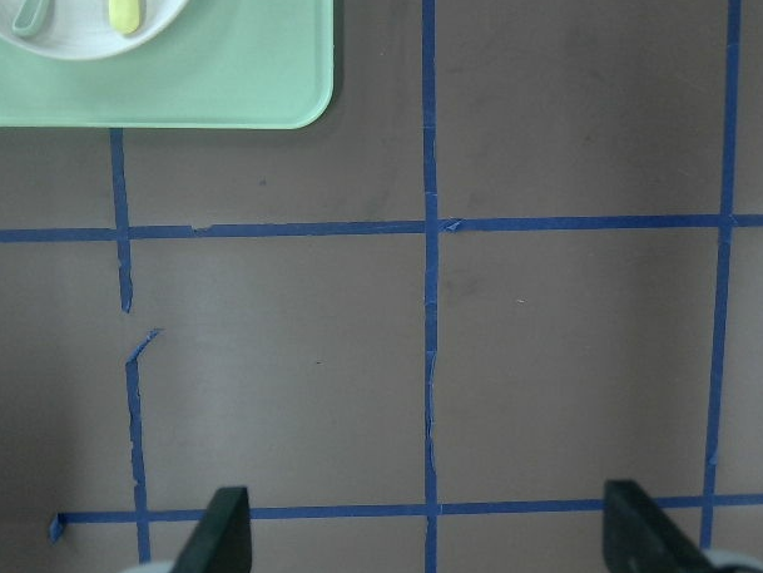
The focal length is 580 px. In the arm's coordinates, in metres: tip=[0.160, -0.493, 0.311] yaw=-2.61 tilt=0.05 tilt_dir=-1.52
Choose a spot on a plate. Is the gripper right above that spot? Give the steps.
Plate: at (78, 31)
Going straight down, the gripper lands at: (389, 335)
Offset right in the image: about -0.230 m
Offset up in the image: about 0.241 m
Image right, in the arm's axes = (cos(yaw), sin(yaw)) = (cos(-2.61), sin(-2.61)) = (-0.862, -0.507)
Image up, in the arm's axes = (-sin(yaw), cos(yaw)) = (0.507, -0.862)
Move = offset right * image right + offset up * image up = -0.230 * (-0.862, -0.507) + 0.241 * (0.507, -0.862) = (0.320, -0.091) m
Goal = tip + move = (0.160, -0.493) + (0.320, -0.091) = (0.480, -0.584) m
Distance to move = sqrt(0.320^2 + (-0.091)^2) = 0.333 m
Lined up (within 0.02 m)? 0.333 >= 0.02, so no
